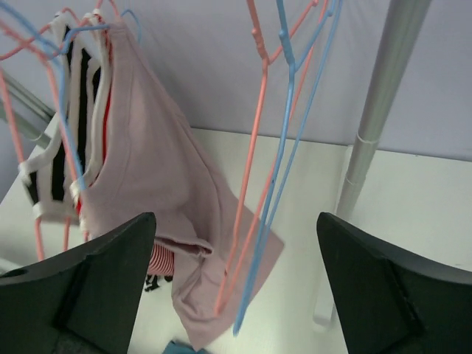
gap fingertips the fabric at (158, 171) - 0.270 m
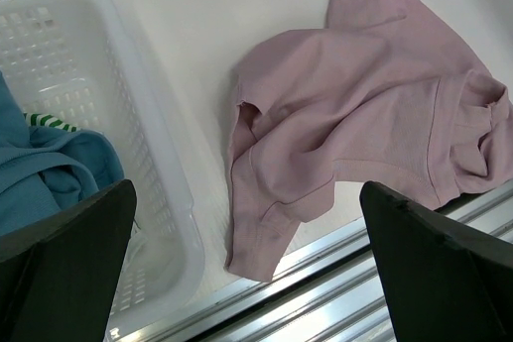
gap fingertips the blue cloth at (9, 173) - 0.199 m
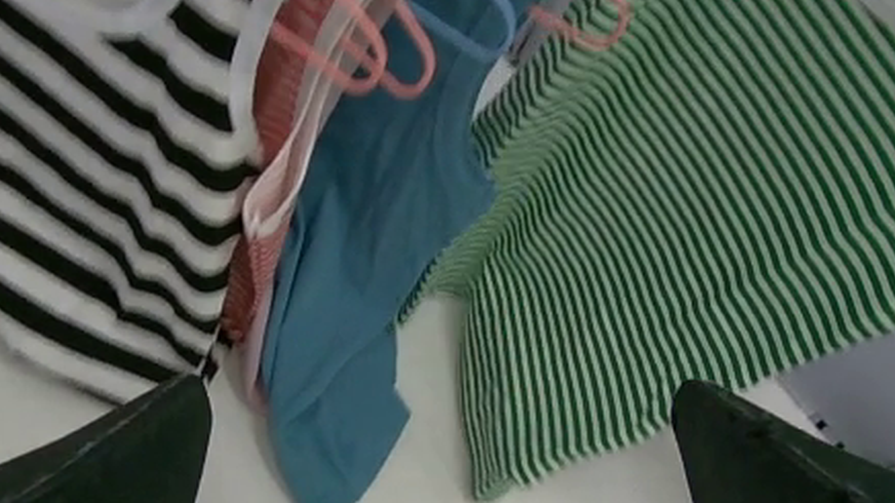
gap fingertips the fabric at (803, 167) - 0.384 m
